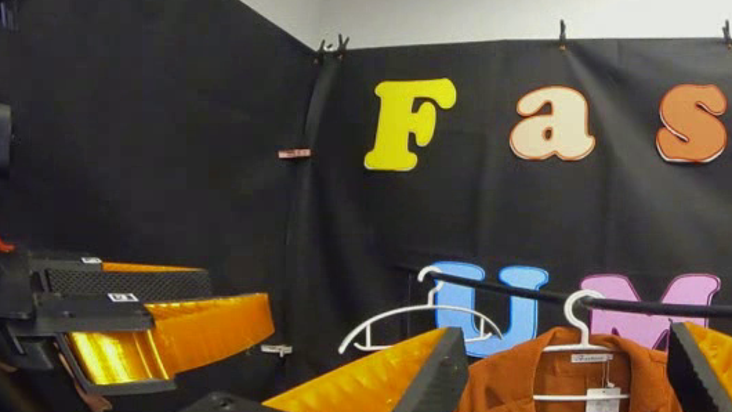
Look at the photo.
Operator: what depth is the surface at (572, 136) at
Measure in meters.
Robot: 1.013 meters.
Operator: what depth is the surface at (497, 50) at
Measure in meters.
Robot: 1.154 meters.
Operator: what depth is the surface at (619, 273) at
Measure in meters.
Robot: 0.913 meters.
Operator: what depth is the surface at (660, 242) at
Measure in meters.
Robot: 0.866 meters.
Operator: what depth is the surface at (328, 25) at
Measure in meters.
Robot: 2.023 meters.
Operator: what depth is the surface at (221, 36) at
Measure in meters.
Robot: 1.124 meters.
